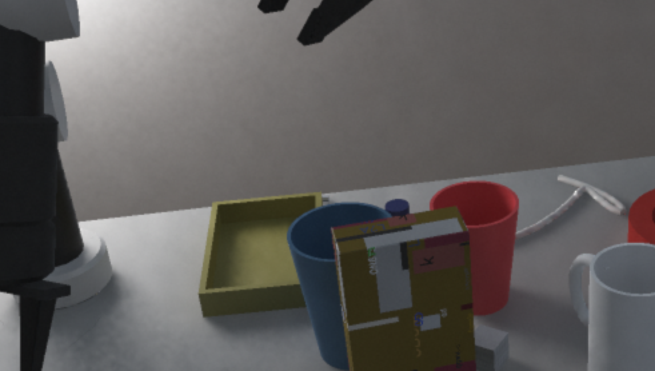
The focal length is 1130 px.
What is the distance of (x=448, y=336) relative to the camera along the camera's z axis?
812 millimetres

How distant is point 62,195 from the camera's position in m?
1.000

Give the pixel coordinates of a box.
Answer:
[407,314]

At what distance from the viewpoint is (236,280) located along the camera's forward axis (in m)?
1.026

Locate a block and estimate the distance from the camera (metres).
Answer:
(490, 348), 0.865 metres

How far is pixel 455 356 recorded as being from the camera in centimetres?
82.2

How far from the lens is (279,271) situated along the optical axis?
3.383ft

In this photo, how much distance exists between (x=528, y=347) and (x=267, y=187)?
660 mm

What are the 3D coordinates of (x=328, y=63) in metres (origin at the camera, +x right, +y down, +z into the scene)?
(0.002, -0.152, 1.416)

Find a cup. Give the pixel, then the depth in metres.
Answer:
(486, 238), 0.894 metres

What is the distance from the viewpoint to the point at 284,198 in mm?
1101

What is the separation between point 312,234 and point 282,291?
92mm

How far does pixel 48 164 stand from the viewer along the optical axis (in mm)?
638

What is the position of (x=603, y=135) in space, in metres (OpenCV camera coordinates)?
(0.368, -0.067, 1.482)

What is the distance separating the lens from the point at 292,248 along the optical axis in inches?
33.68
